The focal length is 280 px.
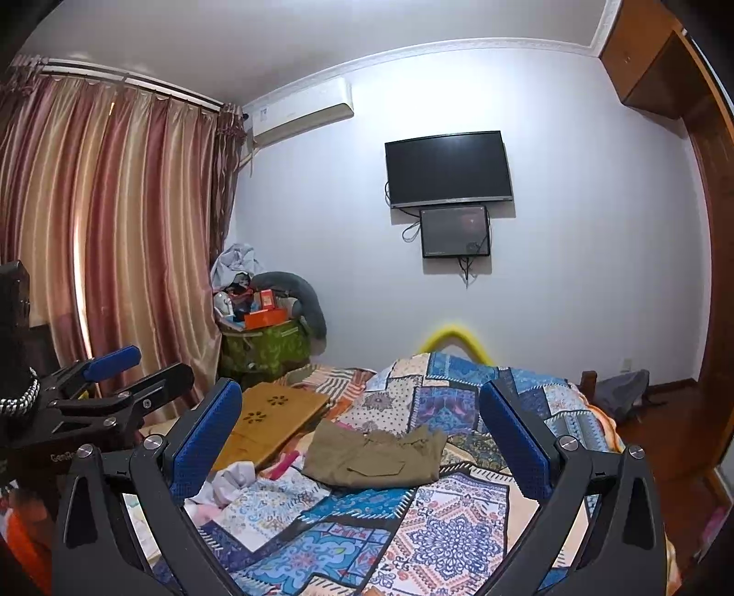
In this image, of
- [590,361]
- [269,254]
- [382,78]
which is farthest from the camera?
[269,254]

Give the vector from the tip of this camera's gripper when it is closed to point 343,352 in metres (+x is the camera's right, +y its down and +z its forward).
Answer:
(-0.107, 0.294, 1.814)

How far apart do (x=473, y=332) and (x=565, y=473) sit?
5.439 feet

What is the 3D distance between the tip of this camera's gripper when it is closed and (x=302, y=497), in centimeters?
50.1

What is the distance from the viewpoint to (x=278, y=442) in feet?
2.32

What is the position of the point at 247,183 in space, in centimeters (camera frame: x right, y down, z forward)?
(-92.8, -101.3, 209.0)

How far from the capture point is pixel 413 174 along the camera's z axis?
4.980 ft

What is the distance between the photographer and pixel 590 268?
1.25 m

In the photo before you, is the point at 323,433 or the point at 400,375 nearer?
the point at 323,433

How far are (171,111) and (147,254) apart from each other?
113.1cm

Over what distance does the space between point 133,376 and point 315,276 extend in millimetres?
1362

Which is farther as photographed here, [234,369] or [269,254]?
[269,254]

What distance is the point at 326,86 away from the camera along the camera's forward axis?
5.078 feet

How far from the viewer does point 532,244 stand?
1381 mm

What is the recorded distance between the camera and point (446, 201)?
4.833 ft

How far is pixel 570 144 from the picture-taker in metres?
1.15

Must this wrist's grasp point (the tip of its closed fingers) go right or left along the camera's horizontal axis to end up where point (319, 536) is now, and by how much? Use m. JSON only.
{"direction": "left", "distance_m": 0.059}

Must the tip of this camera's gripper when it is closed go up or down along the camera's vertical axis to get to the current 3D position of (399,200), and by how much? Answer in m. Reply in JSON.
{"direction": "up", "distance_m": 0.648}

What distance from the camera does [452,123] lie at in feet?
4.69

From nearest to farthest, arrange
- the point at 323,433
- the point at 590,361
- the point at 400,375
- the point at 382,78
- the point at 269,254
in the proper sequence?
the point at 323,433 → the point at 400,375 → the point at 590,361 → the point at 382,78 → the point at 269,254

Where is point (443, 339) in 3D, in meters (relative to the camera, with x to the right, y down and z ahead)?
(0.507, 0.208, 1.655)

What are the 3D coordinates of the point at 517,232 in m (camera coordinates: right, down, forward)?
(0.904, -0.410, 1.405)

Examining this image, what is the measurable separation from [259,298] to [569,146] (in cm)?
216.5

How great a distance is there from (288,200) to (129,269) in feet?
3.99

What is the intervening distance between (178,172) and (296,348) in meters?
1.52

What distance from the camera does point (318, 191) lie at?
184.9cm
